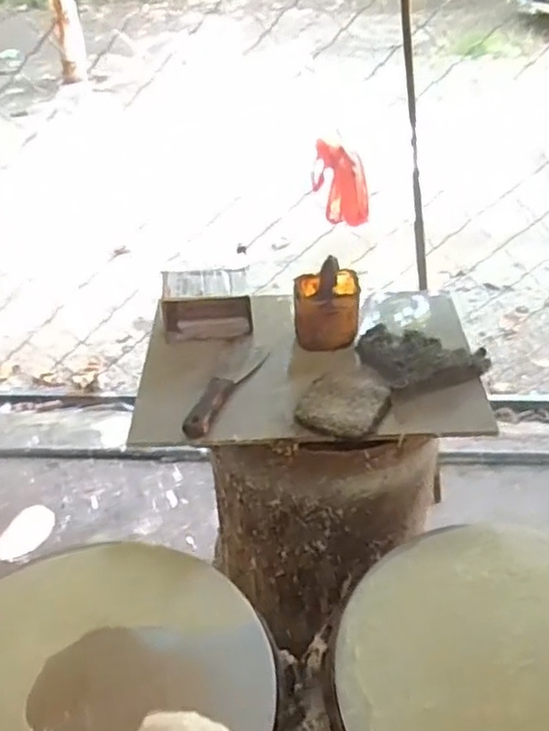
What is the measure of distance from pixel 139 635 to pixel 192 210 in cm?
215.9

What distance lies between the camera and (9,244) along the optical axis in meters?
2.627

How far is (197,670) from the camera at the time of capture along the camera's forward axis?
70.3 centimetres

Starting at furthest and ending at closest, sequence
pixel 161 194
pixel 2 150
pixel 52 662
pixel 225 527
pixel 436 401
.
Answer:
pixel 161 194
pixel 2 150
pixel 225 527
pixel 436 401
pixel 52 662

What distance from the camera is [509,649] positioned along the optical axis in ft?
2.313

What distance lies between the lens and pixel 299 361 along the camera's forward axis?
3.148 ft

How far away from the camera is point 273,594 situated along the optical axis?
3.559ft

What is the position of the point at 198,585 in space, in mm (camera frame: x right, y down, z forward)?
(-90, 262, 780)

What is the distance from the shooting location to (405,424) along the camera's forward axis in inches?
34.36

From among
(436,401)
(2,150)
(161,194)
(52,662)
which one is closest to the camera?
(52,662)

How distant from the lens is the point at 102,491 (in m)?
1.973

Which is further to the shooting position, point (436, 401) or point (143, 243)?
point (143, 243)

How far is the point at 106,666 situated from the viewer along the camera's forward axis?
0.693m

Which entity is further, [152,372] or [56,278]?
[56,278]

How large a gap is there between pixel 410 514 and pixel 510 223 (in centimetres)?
140.6

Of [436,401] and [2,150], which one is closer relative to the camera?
[436,401]

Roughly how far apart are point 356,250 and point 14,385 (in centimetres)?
140.1

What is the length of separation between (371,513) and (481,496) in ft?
3.800

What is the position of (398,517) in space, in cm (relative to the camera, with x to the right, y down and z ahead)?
(18.7, 22.8, 98.1)

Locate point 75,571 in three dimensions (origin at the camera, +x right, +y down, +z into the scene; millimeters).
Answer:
(-235, 244, 780)

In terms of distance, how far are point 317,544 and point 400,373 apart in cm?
28.1

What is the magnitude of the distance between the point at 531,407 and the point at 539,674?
1776mm

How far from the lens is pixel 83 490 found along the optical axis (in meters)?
1.978
